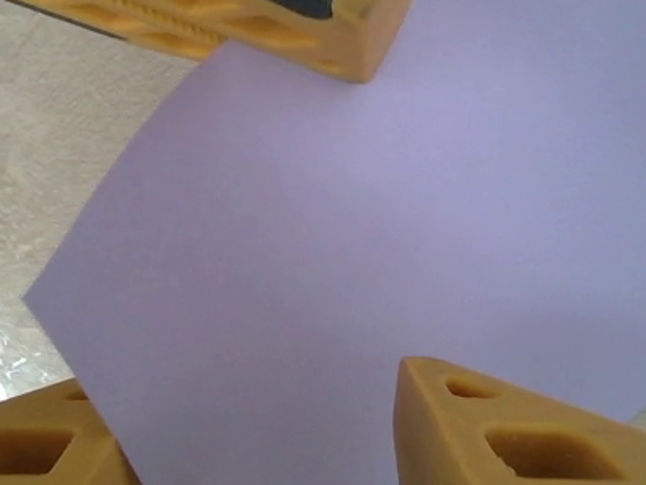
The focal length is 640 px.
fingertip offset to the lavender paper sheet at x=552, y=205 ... Right: 5 cm, then up: 1 cm, then forward: 4 cm
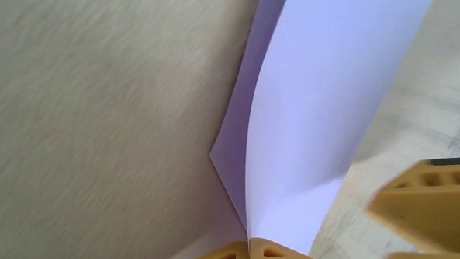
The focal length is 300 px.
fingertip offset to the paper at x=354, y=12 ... Right: 4 cm, then up: 7 cm, then forward: 5 cm
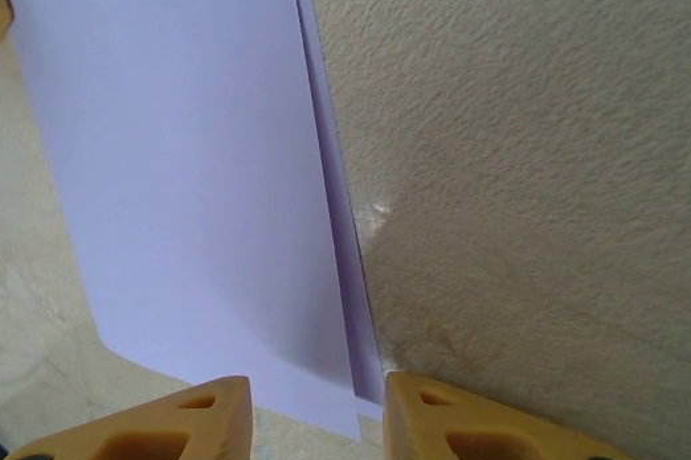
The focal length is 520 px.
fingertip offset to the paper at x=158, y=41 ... Left: 3 cm, then up: 6 cm, then forward: 3 cm
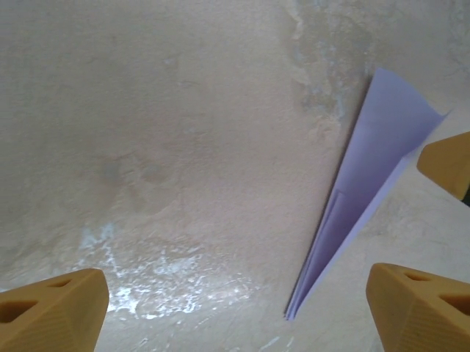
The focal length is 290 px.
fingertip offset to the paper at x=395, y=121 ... Right: 13 cm, then up: 1 cm, then forward: 16 cm
